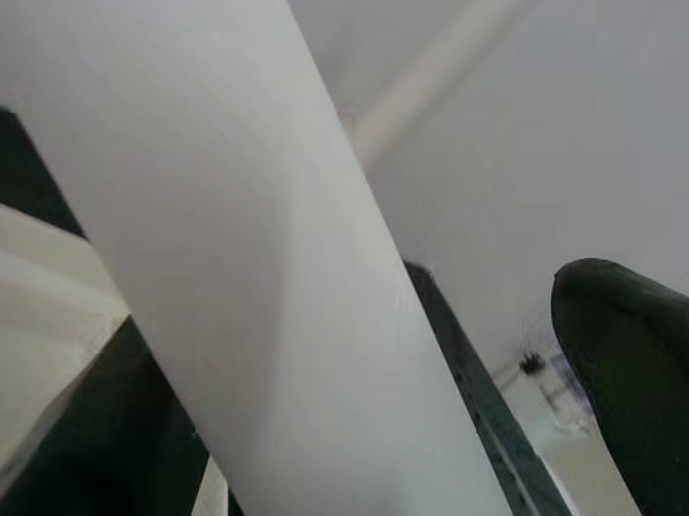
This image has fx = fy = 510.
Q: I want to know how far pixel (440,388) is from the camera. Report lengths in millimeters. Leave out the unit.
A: 71
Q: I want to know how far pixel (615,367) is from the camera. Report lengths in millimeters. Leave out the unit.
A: 76
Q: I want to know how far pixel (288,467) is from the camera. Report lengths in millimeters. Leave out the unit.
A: 61
